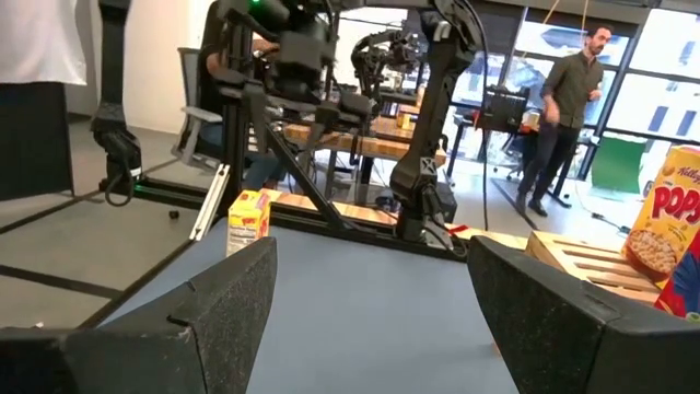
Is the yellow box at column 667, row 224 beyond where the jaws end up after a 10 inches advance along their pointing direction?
no

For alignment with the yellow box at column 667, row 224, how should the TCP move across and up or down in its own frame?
It's 0.28 metres right and 0.08 metres down.

